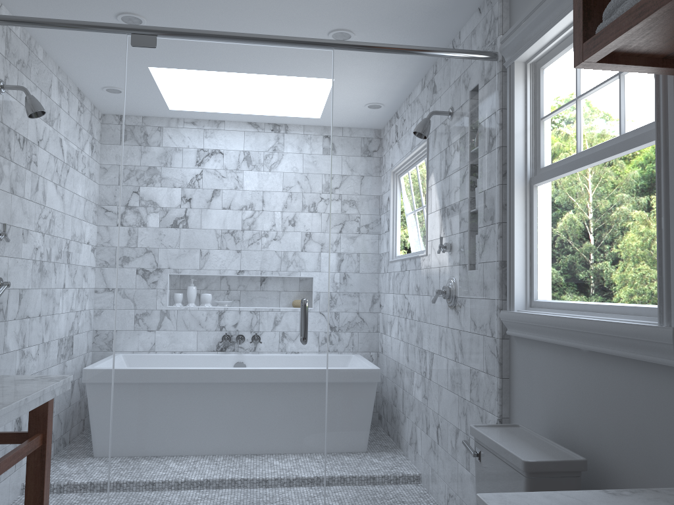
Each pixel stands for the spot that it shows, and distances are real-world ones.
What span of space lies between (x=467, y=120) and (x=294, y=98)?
2343 mm

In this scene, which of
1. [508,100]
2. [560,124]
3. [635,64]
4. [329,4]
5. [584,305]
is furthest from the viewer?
[560,124]

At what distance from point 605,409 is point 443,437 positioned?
11.4 feet

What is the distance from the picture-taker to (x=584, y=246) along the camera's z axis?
41.7 feet

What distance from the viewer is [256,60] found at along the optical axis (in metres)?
6.64

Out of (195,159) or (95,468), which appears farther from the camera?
(195,159)

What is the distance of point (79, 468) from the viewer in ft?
16.0

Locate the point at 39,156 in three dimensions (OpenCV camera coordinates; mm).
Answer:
(-3006, -973, 5890)

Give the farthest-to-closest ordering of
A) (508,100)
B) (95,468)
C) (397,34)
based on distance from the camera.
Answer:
(95,468) → (397,34) → (508,100)

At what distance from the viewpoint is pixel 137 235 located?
6.57 meters

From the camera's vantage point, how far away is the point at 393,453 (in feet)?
18.2

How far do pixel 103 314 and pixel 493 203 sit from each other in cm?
419

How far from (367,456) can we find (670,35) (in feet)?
15.8

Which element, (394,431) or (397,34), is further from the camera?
(394,431)

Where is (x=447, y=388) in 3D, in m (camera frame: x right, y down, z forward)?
(0.97, 1.20, 5.14)

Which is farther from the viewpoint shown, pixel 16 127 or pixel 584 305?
pixel 16 127

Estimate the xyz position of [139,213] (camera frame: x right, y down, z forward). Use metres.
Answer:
(-2.26, -0.45, 6.69)

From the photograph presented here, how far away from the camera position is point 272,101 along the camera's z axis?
7403 millimetres

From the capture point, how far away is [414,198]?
6.88m

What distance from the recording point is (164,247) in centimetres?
652

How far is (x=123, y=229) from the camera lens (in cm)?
660

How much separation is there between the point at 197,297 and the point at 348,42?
14.7ft

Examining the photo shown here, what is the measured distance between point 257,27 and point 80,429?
4429 mm
